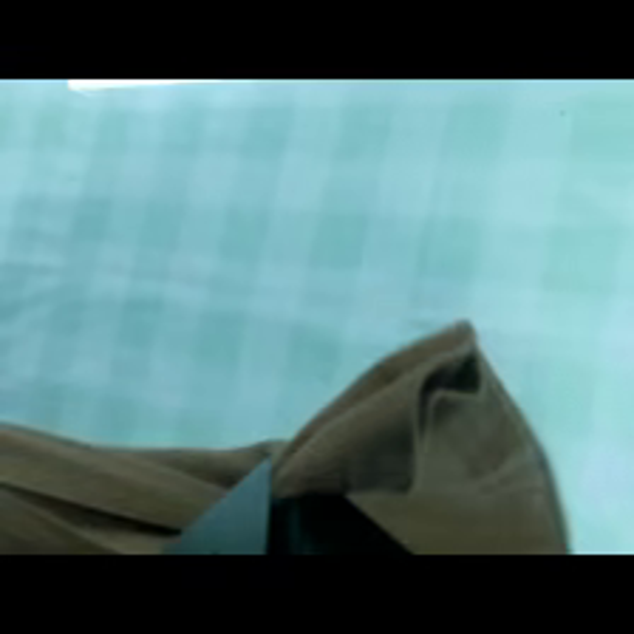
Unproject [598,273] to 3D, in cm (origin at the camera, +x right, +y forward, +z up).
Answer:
(18.6, 37.3, 4.5)

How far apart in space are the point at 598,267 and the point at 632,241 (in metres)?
0.022

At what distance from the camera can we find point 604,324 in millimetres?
367

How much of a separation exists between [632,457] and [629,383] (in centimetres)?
4.0

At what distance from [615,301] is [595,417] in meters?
0.067

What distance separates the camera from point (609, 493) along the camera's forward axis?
34.8 centimetres

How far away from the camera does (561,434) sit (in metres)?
0.364

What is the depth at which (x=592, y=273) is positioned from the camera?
0.375 m

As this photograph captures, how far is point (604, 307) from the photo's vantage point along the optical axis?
1.211 feet

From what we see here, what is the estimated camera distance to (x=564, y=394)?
1.206 ft

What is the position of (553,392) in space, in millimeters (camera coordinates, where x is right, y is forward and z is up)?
(158, 370, -23)

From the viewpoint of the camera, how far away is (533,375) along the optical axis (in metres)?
0.377

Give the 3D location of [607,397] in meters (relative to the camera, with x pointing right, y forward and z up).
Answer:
(0.183, 0.359, -0.025)

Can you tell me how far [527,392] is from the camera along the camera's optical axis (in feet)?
1.231

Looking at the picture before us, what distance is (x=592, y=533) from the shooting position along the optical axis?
34.8 cm
